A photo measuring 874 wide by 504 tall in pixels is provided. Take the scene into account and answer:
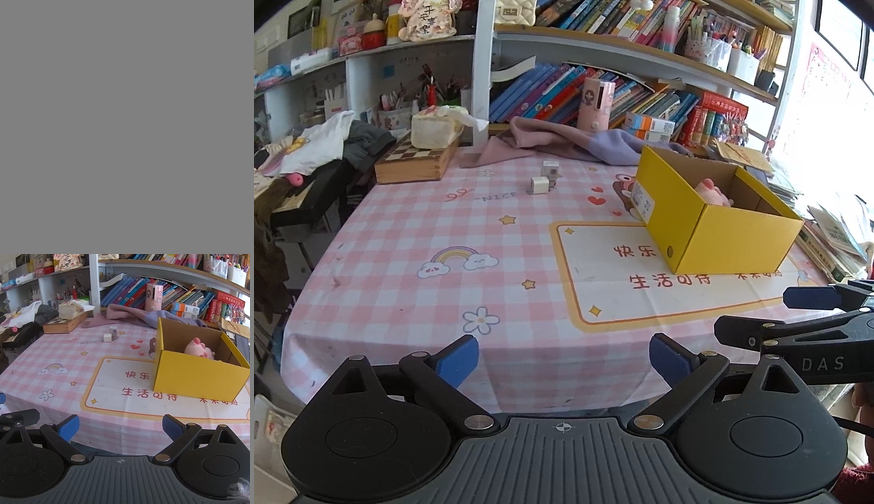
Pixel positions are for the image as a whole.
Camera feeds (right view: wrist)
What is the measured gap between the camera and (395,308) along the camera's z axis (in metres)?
0.285

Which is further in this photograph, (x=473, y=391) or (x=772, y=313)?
(x=772, y=313)

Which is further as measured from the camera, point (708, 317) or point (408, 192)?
point (408, 192)

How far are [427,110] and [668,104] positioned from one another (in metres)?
0.681

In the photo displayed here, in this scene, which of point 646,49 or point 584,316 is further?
point 646,49

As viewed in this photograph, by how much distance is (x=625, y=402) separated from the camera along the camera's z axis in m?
0.422

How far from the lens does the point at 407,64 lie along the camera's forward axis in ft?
2.282

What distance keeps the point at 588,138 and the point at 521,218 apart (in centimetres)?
31.4

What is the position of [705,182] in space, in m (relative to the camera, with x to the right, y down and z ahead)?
(0.256, -0.157, 0.472)

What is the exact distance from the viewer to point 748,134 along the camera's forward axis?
2.703 ft

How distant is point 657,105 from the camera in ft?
2.458

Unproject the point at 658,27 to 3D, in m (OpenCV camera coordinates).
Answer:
(0.263, -0.686, 0.580)

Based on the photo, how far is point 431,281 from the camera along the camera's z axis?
32.5cm

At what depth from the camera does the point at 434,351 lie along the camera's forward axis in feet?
0.857

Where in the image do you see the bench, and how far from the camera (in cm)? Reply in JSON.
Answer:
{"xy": [410, 272], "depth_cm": 33.0}

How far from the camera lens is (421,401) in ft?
0.237

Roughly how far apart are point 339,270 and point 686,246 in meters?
0.474

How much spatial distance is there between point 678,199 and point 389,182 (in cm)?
53.7
